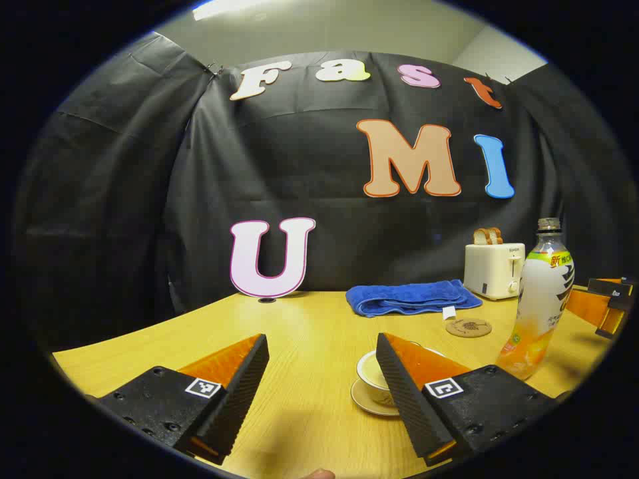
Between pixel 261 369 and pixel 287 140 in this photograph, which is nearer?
pixel 261 369

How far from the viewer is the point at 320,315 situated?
17.74 inches

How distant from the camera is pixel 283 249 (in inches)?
28.26

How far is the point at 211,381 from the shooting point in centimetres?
6.8

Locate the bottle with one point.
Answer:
(538,299)

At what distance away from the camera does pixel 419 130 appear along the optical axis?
0.629m

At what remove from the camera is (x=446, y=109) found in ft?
2.012

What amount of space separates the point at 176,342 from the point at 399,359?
1.081ft

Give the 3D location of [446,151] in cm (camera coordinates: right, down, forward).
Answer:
(45.5, -36.5, 61.0)

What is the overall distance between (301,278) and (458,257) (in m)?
0.527

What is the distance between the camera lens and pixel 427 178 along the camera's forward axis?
619 mm

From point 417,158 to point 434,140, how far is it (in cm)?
13.3

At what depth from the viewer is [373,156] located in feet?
2.081

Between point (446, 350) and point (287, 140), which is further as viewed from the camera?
point (287, 140)

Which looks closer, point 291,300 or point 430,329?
point 430,329

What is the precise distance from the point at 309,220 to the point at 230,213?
294 millimetres

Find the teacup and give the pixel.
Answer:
(372, 374)

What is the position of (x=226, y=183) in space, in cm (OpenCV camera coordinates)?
(-35.0, -23.8, 72.5)

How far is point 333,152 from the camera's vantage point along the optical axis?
67.6 centimetres
